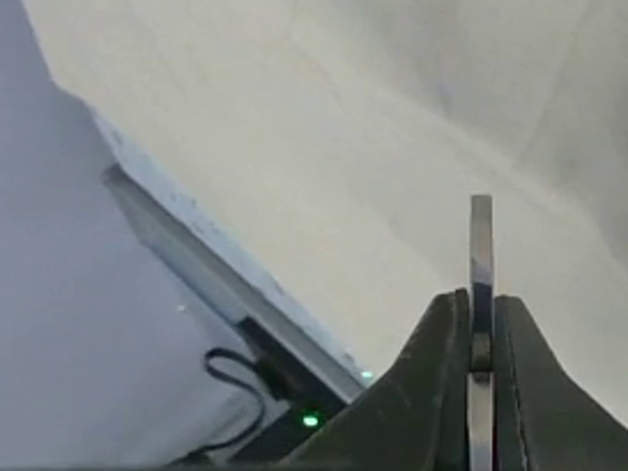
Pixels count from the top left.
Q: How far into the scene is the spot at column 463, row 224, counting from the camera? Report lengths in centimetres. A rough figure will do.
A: 24cm
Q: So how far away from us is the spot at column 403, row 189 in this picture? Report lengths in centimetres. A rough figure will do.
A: 26cm
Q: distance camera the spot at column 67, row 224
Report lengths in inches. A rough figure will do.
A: 29in
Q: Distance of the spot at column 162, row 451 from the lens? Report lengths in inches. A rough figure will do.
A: 36in
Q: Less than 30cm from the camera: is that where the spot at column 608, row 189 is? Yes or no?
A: yes
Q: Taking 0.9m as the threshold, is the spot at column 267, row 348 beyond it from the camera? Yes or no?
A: no
